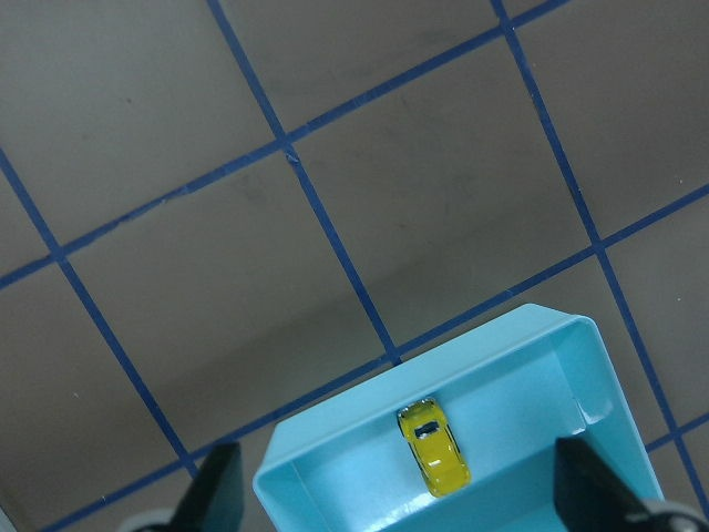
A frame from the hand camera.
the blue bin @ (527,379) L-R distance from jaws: 16.7 centimeters right.
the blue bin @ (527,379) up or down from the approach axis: Down.
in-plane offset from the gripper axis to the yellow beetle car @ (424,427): 5.4 centimeters right, then 13.3 centimeters down.
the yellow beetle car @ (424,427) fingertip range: 36.5 centimeters.
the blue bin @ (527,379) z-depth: 54.2 centimeters.
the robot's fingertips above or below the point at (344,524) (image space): Above.
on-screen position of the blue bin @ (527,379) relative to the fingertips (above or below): Above.
